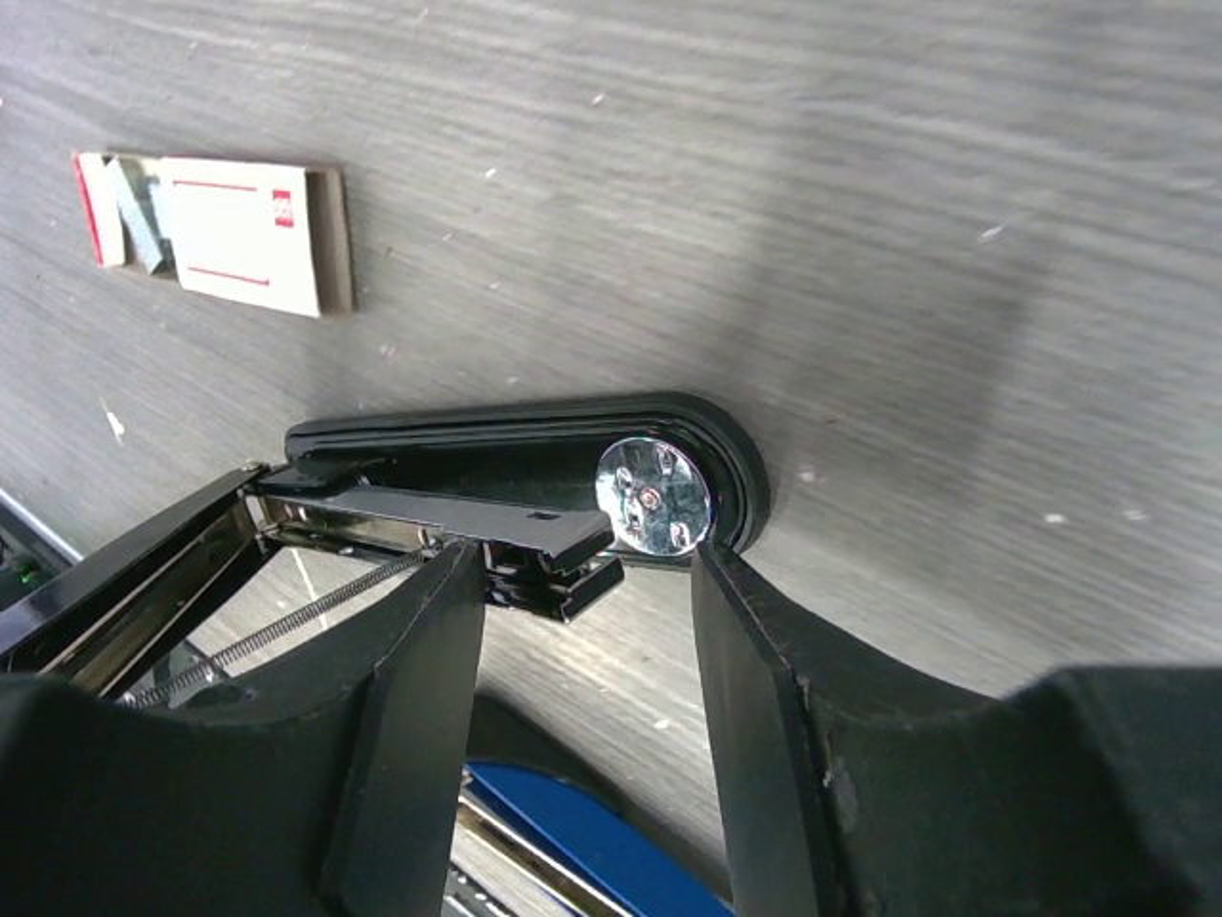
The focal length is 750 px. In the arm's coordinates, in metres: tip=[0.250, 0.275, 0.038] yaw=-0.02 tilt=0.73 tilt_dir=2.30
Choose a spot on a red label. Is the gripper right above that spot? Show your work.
Red label: at (281, 201)
Spot straight below the gripper: (592, 554)
Error right in the picture ≈ -0.107 m
Error up in the picture ≈ 0.066 m
Picture right, in the arm's axes = (cos(yaw), sin(yaw)) = (cos(-0.02), sin(-0.02)) = (1.000, -0.020)
Picture up, in the arm's axes = (-sin(yaw), cos(yaw)) = (0.020, 1.000)
Move = error right · picture right + error up · picture up = -0.107 · (1.000, -0.020) + 0.066 · (0.020, 1.000) = (-0.106, 0.068) m
Target = tip + move = (0.250, 0.275) + (-0.106, 0.068) = (0.144, 0.343) m
Length of the move = √((-0.106)² + 0.068²) = 0.126 m
Lined up (within 0.02 m)? 0.126 ≥ 0.02, so no
